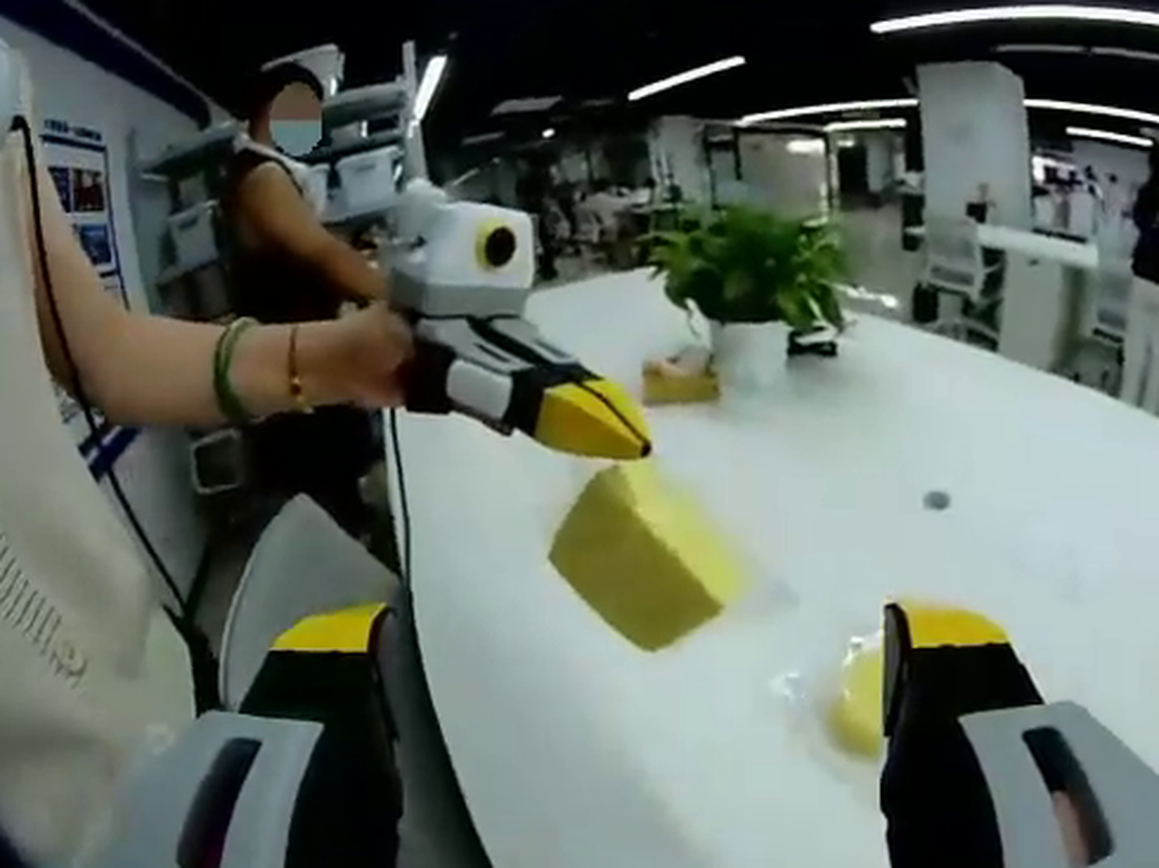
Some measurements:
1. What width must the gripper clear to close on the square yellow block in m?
0.086 m
